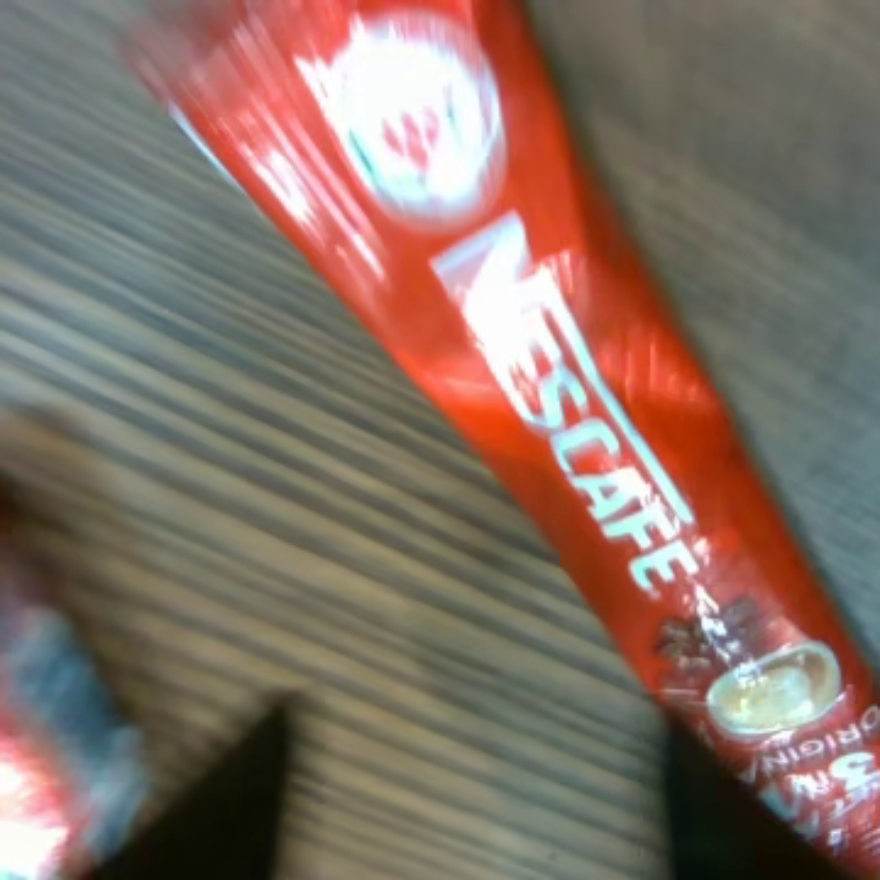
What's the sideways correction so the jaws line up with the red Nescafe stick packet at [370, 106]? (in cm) Roughly 0.9 cm left.
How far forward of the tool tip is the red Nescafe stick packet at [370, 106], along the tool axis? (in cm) Looks like 0.5 cm.
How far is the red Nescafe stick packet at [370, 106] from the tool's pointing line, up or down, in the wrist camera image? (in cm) 6.9 cm up relative to the gripper axis.
